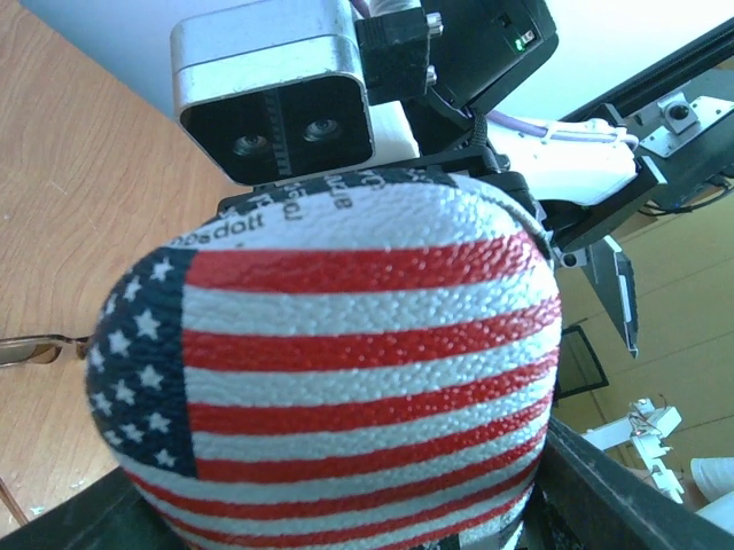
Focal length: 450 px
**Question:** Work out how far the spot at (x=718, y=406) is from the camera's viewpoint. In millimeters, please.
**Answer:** 2439

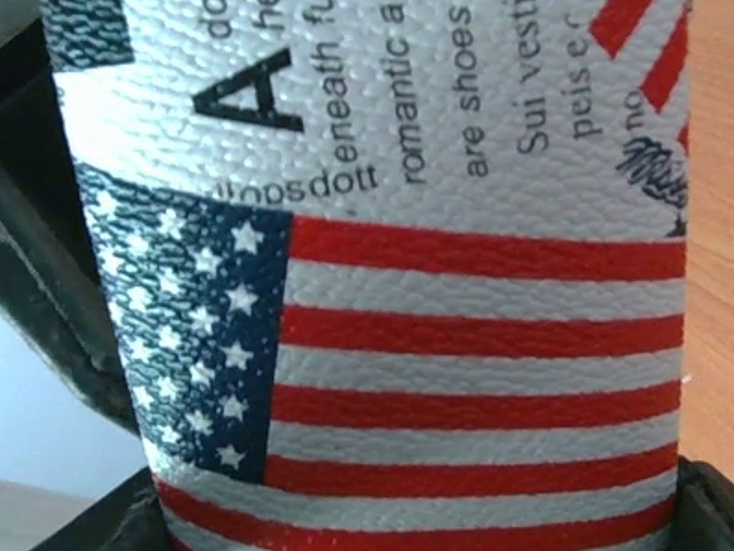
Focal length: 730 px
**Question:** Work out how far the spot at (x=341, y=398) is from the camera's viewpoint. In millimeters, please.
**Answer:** 71

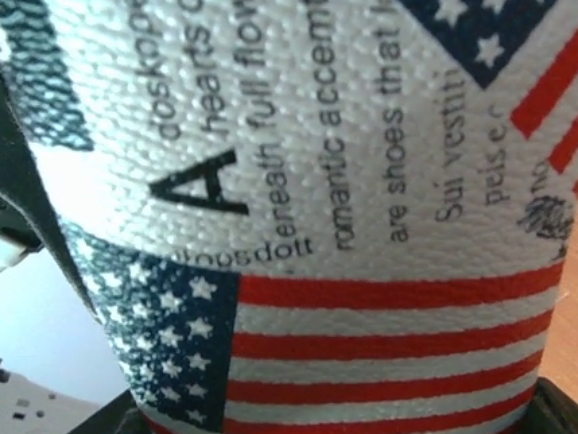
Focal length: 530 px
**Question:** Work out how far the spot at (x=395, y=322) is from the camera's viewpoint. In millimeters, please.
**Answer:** 64

